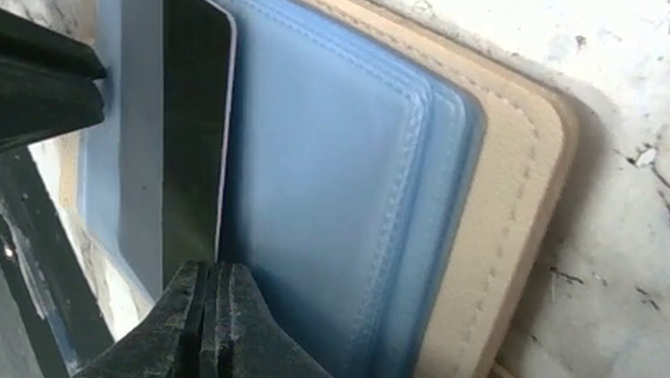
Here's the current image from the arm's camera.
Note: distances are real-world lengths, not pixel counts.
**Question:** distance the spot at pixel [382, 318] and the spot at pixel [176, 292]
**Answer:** about 3.5 centimetres

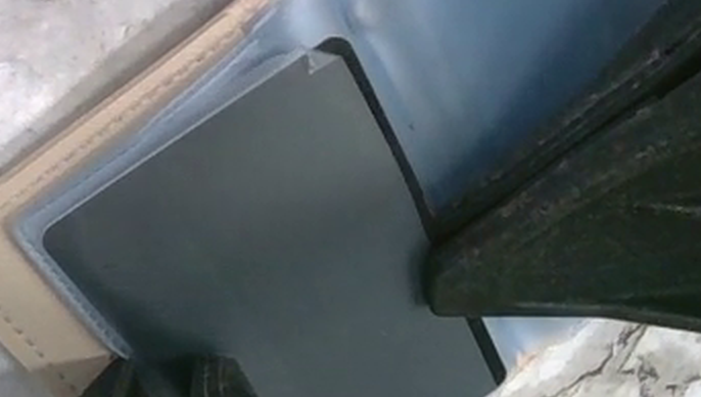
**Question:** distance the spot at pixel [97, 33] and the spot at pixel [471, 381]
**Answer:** about 10.0 centimetres

